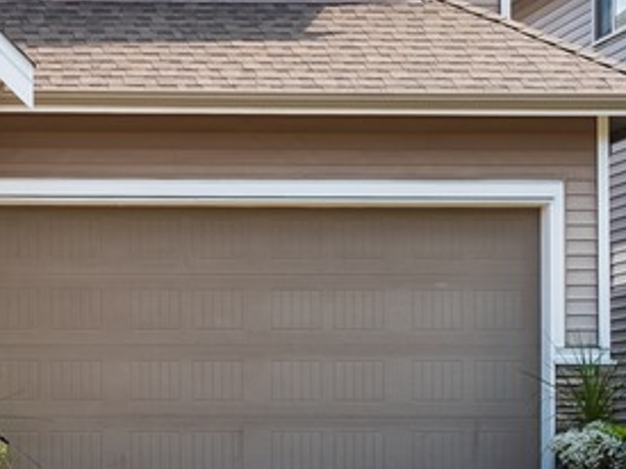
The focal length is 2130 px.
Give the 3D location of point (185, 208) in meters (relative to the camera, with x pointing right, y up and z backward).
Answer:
(-1.03, 0.21, -17.32)

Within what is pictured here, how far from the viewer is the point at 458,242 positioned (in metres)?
17.8

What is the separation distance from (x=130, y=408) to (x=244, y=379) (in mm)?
959

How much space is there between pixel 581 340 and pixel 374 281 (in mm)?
1772

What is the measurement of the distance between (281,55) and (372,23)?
1102mm

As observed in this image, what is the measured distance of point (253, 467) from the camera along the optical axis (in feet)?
57.1

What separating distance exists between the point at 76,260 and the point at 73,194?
554 millimetres

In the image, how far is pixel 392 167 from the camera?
57.5 ft

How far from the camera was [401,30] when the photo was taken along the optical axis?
59.2 feet

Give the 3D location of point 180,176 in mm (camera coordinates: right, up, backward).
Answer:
(-1060, 467, -17151)

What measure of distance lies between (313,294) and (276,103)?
1691 millimetres

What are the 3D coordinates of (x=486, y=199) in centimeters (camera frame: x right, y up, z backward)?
(140, 29, -1764)

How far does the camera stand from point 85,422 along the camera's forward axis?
56.1 ft

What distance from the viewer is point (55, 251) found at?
17.1 meters

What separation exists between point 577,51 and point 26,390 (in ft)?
17.8

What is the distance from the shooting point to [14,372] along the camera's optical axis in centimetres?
1699

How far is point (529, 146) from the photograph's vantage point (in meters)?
17.7

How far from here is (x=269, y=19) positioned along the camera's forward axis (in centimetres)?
1810
